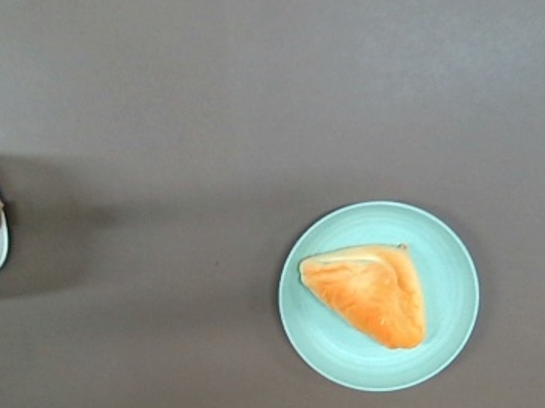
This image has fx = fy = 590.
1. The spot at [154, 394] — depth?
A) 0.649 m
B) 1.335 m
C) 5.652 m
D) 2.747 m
A
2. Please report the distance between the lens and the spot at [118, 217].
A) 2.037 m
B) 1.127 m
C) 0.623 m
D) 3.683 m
C
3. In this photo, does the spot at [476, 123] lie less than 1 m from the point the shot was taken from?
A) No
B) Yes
B
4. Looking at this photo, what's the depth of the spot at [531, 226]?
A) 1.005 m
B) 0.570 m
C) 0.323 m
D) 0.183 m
B
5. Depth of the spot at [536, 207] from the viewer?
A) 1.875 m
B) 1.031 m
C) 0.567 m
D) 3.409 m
C
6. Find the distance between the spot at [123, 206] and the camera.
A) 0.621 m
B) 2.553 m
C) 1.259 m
A
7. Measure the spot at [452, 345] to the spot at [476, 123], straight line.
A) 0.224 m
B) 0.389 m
A
